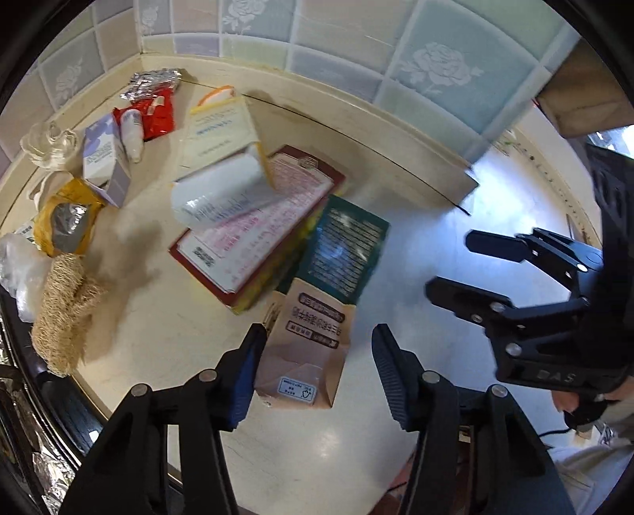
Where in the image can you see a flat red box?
[253, 229]

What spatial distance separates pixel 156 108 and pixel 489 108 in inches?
12.98

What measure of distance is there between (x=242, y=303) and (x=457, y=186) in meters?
0.224

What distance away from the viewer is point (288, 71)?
192 mm

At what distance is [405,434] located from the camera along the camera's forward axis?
136 millimetres

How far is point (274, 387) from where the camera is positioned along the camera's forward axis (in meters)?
0.094

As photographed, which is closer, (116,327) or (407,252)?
(116,327)

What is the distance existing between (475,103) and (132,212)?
11.87 inches

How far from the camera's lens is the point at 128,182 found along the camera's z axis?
0.541ft

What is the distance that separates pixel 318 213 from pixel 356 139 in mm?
125

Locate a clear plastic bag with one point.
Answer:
(20, 269)

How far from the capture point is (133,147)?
164mm

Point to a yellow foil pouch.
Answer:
(65, 221)

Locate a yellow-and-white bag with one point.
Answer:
(222,158)

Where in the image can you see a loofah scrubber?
(63,312)

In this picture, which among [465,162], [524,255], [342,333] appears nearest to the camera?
[342,333]

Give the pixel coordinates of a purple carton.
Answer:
[105, 158]

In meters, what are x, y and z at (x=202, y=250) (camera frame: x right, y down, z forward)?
(-0.068, -0.009, 0.136)

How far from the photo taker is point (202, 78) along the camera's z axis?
221 millimetres

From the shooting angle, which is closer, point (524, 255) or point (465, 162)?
point (524, 255)

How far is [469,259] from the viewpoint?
7.82 inches

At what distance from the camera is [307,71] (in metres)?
0.185

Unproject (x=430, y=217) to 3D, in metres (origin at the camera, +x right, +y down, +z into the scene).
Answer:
(0.107, -0.045, 0.206)
